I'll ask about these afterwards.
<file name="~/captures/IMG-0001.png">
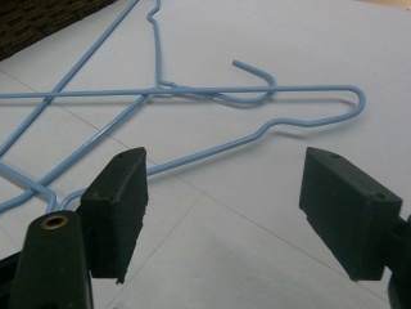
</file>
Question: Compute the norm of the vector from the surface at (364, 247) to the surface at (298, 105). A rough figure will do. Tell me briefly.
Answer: It comes to 16 centimeters.

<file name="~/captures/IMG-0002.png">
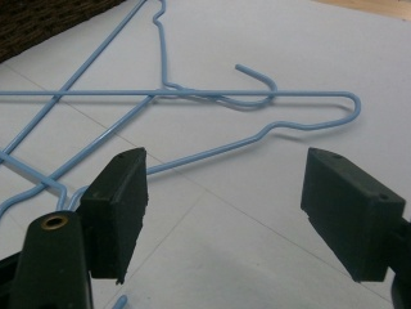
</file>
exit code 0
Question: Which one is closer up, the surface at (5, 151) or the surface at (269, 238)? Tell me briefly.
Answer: Pretty sure it's the surface at (269, 238).

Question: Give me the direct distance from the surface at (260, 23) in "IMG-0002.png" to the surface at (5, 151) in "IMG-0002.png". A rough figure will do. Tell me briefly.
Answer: Best guess: 29 centimeters.

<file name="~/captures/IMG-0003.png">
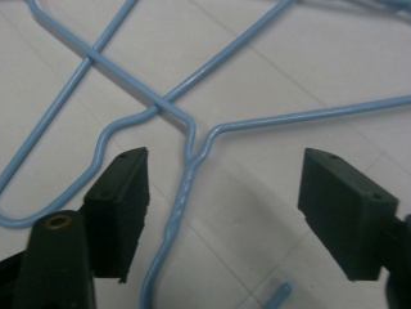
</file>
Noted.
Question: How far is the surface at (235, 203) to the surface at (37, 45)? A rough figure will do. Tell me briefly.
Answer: My estimate is 15 centimeters.

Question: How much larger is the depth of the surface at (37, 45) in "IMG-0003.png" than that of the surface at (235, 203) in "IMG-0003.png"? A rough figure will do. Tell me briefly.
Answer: 3 centimeters behind.

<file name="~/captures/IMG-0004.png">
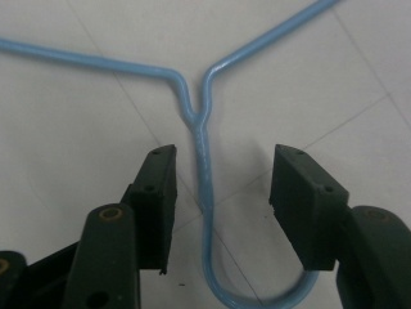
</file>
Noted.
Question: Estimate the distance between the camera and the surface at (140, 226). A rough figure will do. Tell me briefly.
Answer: About 7 centimeters.

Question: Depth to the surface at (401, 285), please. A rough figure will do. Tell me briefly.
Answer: It's about 5 centimeters away.

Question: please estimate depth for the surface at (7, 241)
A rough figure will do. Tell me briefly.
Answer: Roughly 12 centimeters.

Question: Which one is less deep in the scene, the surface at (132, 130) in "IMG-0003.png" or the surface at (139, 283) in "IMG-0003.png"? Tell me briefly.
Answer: The surface at (139, 283) in "IMG-0003.png" is closer to the camera.

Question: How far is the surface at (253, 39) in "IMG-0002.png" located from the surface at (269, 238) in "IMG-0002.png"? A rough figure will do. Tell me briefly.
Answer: About 22 centimeters, straight-line.

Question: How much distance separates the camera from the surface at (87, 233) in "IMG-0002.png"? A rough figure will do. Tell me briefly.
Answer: Around 7 centimeters.

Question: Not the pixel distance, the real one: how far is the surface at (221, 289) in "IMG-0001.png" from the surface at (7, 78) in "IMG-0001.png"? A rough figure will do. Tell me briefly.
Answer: ~29 centimeters

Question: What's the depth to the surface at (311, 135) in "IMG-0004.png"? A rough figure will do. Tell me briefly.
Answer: It's roughly 12 centimeters from the lens.

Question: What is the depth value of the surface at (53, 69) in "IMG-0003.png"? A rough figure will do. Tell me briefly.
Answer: Approximately 16 centimeters.

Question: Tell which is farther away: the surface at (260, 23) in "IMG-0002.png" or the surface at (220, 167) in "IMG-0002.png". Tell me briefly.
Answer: That's the surface at (260, 23) in "IMG-0002.png".

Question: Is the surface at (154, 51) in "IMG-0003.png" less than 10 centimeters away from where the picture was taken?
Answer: Nope.

